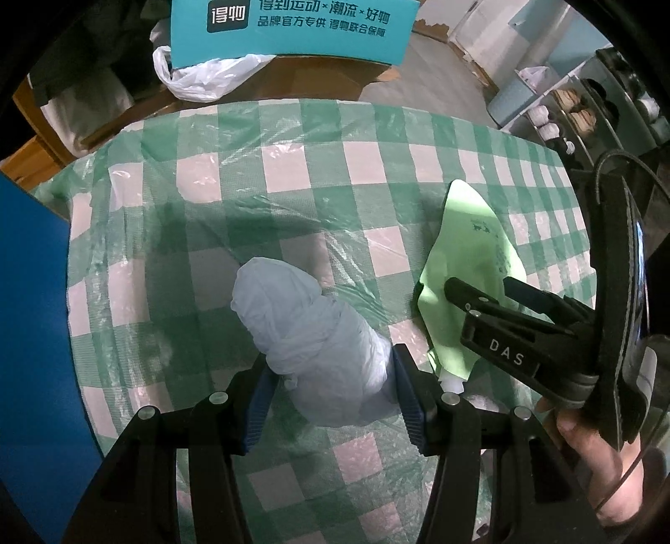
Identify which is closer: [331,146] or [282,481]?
[282,481]

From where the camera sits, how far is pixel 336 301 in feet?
0.33

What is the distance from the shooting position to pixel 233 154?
0.15 metres

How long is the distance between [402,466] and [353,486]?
0.132 feet

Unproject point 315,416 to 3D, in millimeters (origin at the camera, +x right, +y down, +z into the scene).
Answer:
(-7, 54, 93)

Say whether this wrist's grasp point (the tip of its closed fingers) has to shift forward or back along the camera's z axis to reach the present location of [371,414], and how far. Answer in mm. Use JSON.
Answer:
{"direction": "back", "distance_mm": 33}

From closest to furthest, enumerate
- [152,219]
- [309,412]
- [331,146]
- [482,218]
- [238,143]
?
[309,412], [152,219], [238,143], [331,146], [482,218]

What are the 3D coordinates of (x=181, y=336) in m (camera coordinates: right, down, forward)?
(-0.085, 0.030, 0.123)

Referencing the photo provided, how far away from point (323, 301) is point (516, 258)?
9.23 inches

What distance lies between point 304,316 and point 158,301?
93mm

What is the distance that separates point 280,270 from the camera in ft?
0.31

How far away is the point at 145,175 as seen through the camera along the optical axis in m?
0.12

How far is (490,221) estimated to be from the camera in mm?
212

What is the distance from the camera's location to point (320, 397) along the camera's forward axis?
0.09m

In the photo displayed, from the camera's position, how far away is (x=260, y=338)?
0.09 m

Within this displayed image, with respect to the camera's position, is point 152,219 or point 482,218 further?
point 482,218

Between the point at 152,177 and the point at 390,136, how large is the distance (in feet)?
0.59

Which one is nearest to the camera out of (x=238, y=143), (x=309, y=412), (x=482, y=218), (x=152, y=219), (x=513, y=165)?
(x=309, y=412)

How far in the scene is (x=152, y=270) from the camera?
0.12 meters

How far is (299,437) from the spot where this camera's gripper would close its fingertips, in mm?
66

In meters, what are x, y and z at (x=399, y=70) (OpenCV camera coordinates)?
(0.271, -0.876, 0.764)

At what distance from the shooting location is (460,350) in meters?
0.18

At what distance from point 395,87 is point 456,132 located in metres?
0.79

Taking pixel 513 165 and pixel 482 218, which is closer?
pixel 482 218

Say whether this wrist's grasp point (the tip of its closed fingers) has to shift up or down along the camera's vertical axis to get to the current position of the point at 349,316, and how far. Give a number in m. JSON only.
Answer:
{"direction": "up", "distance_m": 0.022}

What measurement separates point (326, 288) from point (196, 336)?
0.08m

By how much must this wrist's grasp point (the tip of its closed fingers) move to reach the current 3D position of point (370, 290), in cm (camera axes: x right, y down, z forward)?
(2.5, -2.9, 4.0)
